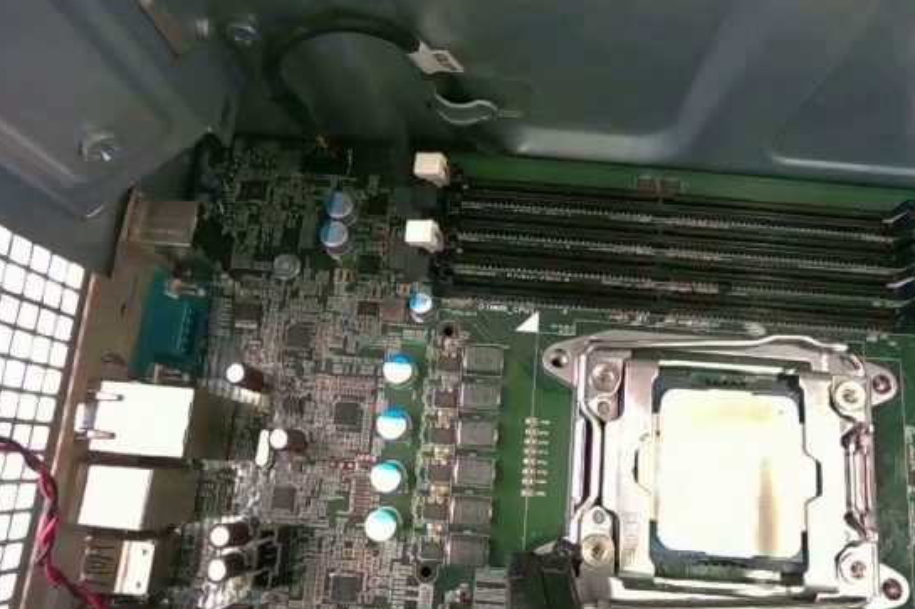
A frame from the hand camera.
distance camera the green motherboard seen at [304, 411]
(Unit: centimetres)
18.8 centimetres
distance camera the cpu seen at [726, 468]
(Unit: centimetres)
17.9 centimetres
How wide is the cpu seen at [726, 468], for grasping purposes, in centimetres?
4.5 centimetres
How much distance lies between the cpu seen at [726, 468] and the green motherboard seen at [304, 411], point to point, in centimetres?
11.8 centimetres
